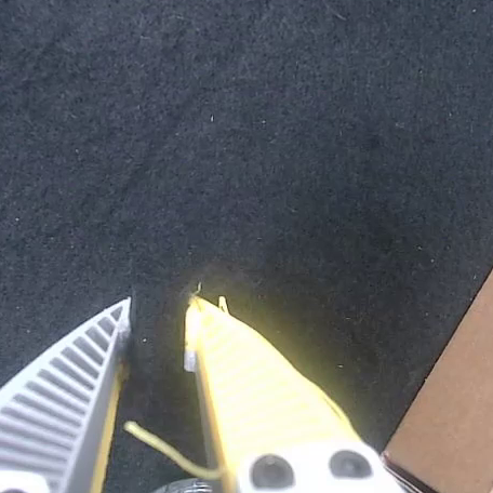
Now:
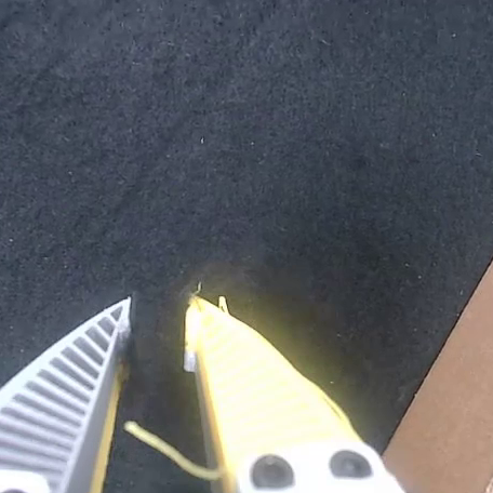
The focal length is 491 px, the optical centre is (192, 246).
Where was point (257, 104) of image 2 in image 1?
[269, 81]
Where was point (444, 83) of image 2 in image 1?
[463, 61]
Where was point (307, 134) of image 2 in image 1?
[320, 112]
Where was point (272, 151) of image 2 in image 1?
[284, 130]
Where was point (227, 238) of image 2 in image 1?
[236, 219]
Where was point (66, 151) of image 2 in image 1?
[72, 129]
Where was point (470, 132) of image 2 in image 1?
[488, 112]
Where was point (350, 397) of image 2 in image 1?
[359, 381]
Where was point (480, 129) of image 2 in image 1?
out of view
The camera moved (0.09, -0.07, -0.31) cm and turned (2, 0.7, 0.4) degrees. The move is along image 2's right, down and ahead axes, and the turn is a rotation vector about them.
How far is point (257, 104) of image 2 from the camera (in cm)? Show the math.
Same point in image 1: (269, 81)
Lens distortion: small
Corrected for the turn = (269, 81) rotated by (-2, -0.7, -0.4) degrees = (261, 100)
Shift in x = 261 - 257 = 4 px, too small to triangulate
Depth ≈ 17.4 cm
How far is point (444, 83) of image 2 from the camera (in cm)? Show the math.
Same point in image 1: (463, 61)
Lens distortion: small
Corrected for the turn = (463, 61) rotated by (-2, -0.7, -0.4) degrees = (451, 80)
Shift in x = 451 - 444 = 7 px, too small to triangulate
Depth ≈ 19.2 cm
